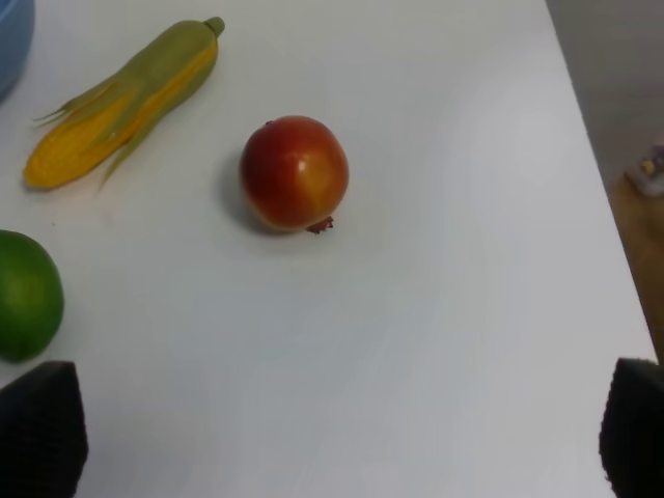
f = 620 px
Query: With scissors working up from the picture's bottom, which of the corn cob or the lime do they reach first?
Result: the lime
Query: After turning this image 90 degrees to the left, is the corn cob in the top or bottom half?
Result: bottom
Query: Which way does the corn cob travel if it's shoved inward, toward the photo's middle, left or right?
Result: right
